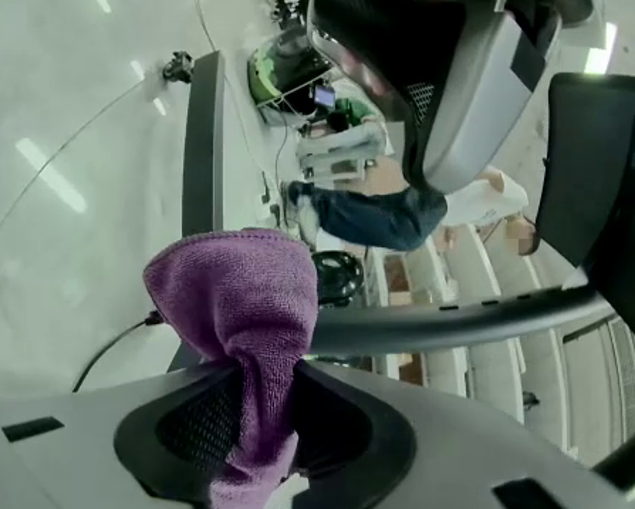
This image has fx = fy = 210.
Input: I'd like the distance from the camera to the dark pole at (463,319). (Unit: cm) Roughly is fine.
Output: Roughly 20 cm.
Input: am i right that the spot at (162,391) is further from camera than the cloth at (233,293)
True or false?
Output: False
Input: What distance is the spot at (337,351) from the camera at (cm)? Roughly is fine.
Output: Roughly 20 cm.
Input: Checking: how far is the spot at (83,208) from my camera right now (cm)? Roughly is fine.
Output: I'd say 15 cm.
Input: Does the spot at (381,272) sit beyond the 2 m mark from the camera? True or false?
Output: False
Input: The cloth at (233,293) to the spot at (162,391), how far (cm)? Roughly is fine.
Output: It comes to 5 cm.
